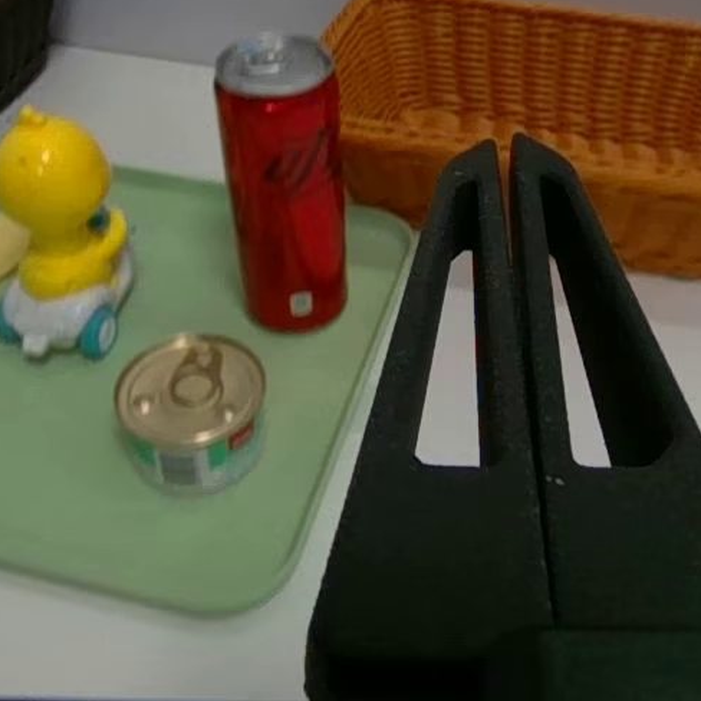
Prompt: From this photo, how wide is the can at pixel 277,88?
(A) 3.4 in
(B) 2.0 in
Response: B

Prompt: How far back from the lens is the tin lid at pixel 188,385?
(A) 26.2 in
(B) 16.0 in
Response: B

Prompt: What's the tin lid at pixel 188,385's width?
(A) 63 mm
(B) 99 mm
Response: A

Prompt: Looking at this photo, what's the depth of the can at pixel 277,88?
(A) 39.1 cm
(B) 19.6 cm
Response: A

